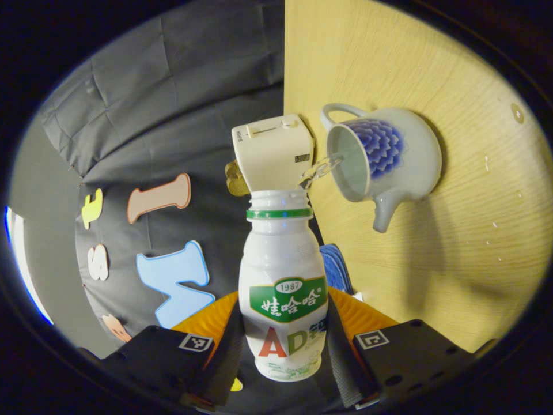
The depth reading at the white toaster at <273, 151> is 12.9 inches.
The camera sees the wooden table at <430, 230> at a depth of 4.7 inches.
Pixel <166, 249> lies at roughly 19.7 inches from the camera.
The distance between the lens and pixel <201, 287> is 18.0 inches.
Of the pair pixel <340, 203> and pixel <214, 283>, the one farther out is pixel <214, 283>.
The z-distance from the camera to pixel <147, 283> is 18.3 inches.
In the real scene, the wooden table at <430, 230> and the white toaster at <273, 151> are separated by 11.3 inches, point to point.
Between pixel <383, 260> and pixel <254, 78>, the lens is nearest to pixel <383, 260>.
